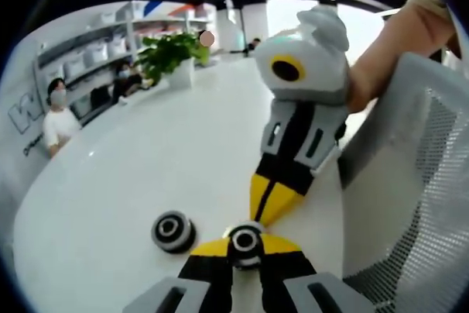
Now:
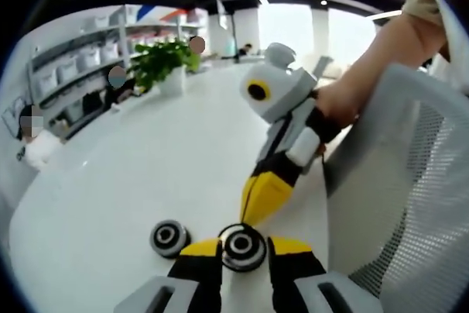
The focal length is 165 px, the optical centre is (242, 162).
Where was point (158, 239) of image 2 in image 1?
[160, 232]
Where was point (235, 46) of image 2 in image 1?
[244, 40]
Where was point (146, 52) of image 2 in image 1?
[154, 45]
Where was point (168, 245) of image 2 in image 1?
[171, 238]
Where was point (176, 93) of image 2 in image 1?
[185, 86]
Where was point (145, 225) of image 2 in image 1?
[148, 218]
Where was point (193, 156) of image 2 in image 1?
[201, 146]
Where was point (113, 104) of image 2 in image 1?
[120, 98]
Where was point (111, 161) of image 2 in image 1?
[116, 152]
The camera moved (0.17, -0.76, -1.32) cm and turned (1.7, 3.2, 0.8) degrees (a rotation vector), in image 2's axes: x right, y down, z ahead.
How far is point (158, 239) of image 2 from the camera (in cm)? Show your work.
Same point in image 1: (160, 232)
Lens distortion: too large to triangulate
Estimated depth ~ 13.7 cm
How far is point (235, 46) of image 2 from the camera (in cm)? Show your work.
Same point in image 1: (244, 40)
Lens distortion: too large to triangulate
Estimated depth ~ 171.2 cm
